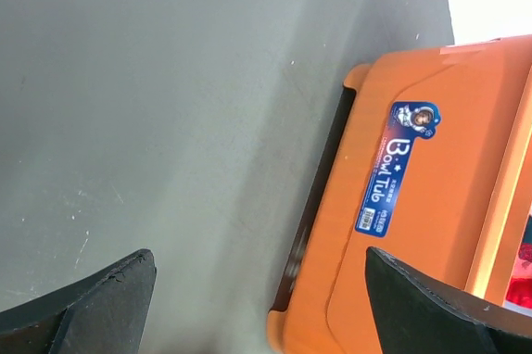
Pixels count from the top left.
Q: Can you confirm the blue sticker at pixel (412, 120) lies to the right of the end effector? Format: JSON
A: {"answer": true}
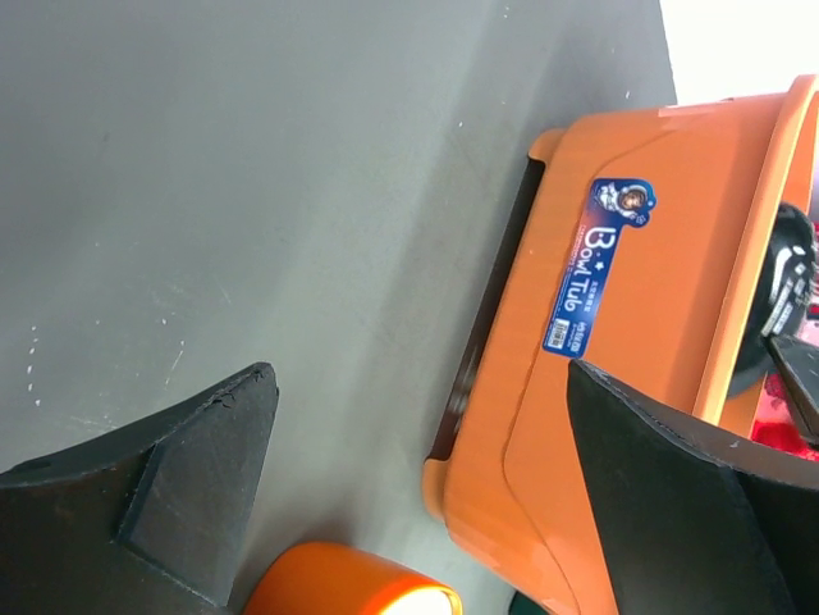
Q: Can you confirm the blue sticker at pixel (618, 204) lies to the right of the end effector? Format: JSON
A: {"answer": true}
